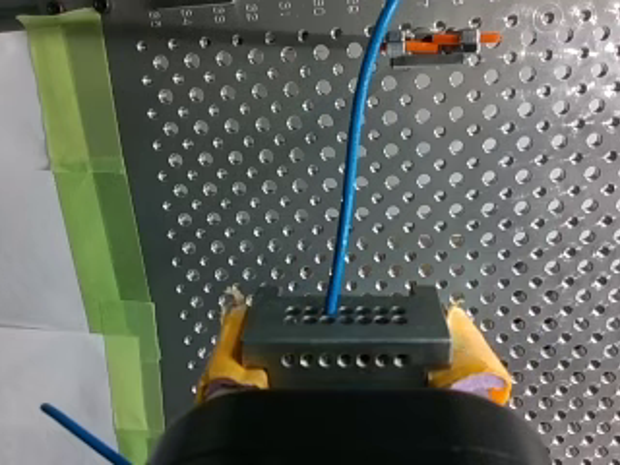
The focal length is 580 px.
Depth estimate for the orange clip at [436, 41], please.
19.5 centimetres
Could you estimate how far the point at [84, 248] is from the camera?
41.4 centimetres
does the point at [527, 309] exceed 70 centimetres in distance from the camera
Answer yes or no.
no
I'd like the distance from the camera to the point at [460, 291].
38.4 centimetres
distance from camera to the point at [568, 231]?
36.2 centimetres
